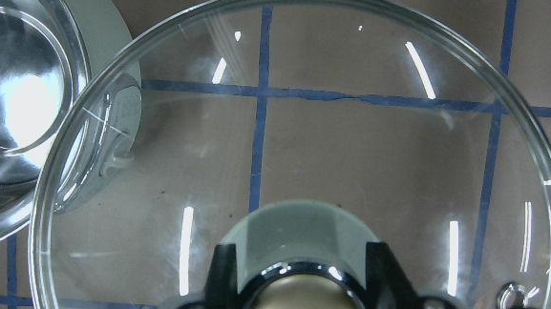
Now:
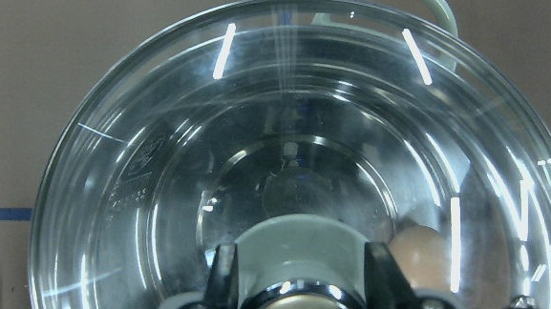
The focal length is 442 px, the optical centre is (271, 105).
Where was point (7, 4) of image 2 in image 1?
out of view
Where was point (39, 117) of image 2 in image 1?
out of view
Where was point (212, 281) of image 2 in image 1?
on the gripper
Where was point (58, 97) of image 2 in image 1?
out of view
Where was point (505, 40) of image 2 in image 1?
out of view
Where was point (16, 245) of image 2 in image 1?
out of view
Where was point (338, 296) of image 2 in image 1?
moved
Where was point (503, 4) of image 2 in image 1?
out of view
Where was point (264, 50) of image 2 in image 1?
out of view
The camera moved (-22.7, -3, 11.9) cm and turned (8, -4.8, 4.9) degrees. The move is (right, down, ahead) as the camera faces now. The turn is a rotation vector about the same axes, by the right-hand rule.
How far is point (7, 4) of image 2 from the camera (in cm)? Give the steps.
Same point in image 1: out of view, so can't triangulate
Estimated depth ≈ 35.6 cm
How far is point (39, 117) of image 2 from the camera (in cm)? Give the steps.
Same point in image 1: out of view, so can't triangulate
Estimated depth ≈ 35.1 cm
